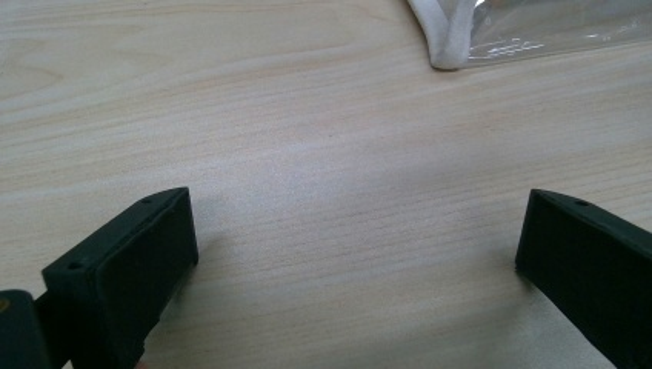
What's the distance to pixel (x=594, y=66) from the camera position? 13.3 centimetres
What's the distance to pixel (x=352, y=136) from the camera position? 11.9 centimetres
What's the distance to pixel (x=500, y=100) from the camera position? 12.6 centimetres
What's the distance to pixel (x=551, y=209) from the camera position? 7.6 centimetres
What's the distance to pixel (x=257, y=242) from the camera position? 10.3 centimetres
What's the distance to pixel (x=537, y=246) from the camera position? 8.1 centimetres
